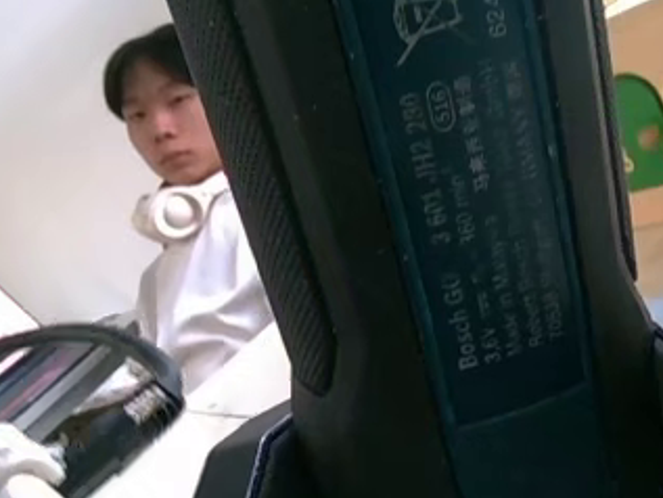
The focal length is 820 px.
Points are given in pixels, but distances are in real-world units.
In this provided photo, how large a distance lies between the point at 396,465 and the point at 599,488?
0.063 ft

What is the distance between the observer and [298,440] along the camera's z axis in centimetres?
8.0

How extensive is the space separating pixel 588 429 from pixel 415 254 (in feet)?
0.078

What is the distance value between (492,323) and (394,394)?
10mm

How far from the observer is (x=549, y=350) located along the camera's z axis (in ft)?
0.220

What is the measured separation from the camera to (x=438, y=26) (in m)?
0.060

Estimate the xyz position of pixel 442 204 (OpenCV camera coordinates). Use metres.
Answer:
(0.008, -0.003, 0.062)

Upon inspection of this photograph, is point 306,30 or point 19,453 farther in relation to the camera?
point 19,453

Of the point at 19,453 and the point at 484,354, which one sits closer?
the point at 484,354

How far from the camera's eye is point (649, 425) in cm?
7.4

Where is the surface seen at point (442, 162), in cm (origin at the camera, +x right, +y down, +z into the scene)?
(0.8, -0.6, 6.2)

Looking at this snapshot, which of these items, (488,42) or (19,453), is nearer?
(488,42)

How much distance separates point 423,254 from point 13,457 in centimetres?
12.2

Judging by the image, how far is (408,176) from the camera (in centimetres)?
6.2

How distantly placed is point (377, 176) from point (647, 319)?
0.031 m

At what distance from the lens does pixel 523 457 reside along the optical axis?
0.070m

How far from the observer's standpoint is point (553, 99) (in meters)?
0.063

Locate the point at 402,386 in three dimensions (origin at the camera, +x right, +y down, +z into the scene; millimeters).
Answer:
(6, 11, 67)

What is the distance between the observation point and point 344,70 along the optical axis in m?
0.061

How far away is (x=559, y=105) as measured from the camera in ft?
0.206
